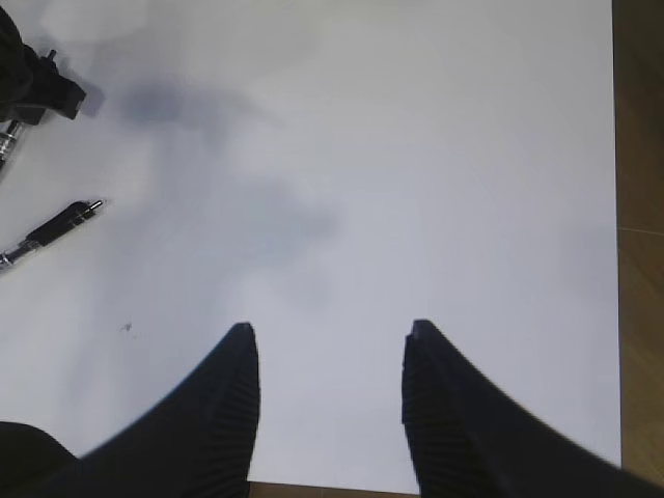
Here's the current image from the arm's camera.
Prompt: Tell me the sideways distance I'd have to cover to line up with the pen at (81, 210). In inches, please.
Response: left: 7.1

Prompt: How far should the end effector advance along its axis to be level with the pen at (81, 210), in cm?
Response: 25.9

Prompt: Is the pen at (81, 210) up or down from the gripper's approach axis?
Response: down

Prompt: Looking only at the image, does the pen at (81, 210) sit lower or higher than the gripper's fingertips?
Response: higher

